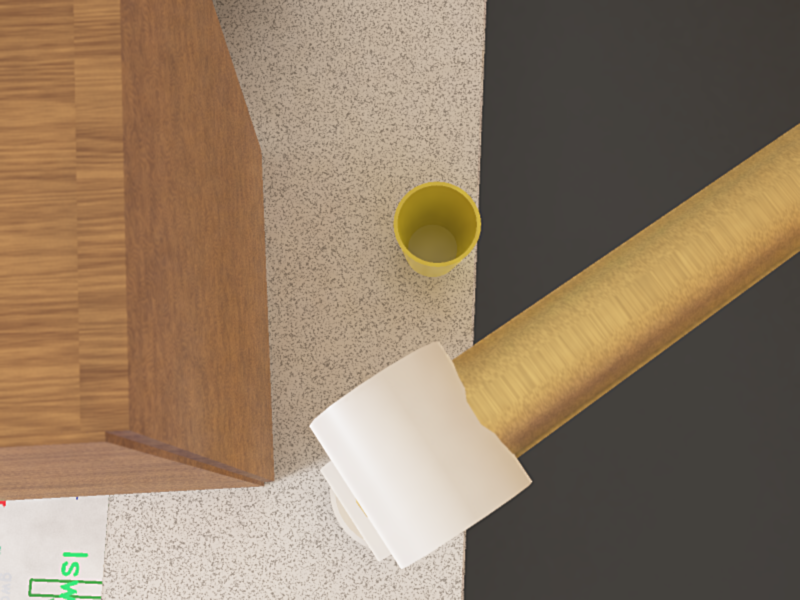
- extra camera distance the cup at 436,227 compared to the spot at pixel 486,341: 478 mm
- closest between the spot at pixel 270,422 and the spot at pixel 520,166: The spot at pixel 270,422
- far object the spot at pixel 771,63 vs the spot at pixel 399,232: The spot at pixel 771,63
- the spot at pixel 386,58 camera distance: 1144 mm
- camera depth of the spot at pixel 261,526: 1077 mm
